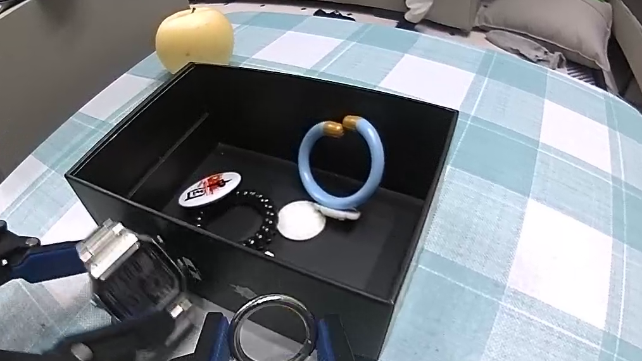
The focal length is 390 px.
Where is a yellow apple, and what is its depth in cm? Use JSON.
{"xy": [194, 35], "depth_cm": 31.4}
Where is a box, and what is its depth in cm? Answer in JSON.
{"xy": [216, 118], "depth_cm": 27.0}
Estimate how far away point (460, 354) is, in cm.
17.2
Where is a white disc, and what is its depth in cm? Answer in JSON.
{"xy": [300, 221], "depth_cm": 23.2}
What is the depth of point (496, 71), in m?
0.326
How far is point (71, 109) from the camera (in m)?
0.421
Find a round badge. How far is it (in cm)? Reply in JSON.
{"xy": [216, 187], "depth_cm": 24.1}
